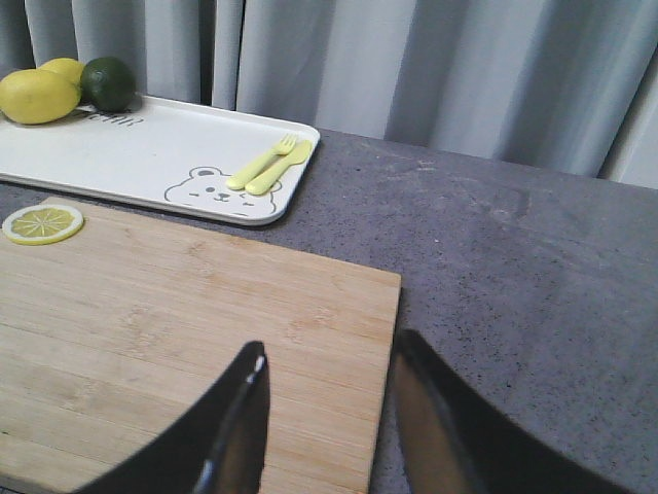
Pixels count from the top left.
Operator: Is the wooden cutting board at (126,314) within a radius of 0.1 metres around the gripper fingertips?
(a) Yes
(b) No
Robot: b
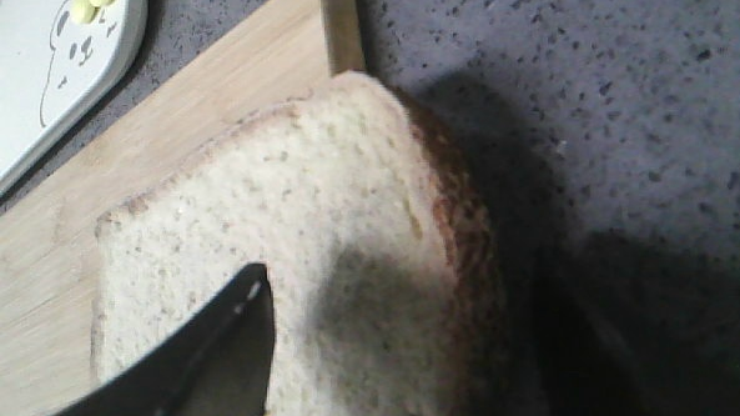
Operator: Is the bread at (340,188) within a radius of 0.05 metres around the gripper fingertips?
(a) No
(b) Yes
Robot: b
